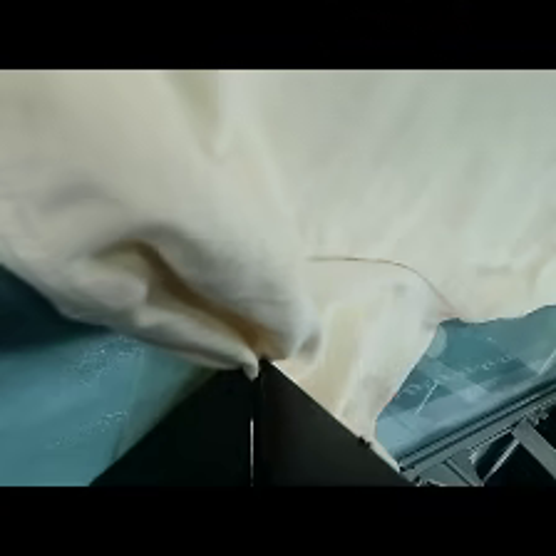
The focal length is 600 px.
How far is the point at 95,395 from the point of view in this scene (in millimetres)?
156

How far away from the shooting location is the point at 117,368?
0.504ft

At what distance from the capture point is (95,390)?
154 mm

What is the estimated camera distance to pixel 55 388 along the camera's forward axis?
0.145 m

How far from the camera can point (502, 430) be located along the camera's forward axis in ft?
1.691

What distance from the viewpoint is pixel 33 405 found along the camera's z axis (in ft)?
0.475

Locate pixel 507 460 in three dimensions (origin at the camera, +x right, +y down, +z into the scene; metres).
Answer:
(0.239, 0.166, 0.573)

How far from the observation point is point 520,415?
0.513 meters

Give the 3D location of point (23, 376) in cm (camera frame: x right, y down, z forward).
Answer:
(-5.4, 2.0, 13.7)

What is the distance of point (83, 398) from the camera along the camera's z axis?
0.154m

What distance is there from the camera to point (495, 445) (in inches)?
21.09

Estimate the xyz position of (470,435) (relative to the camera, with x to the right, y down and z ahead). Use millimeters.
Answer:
(163, 114, 460)
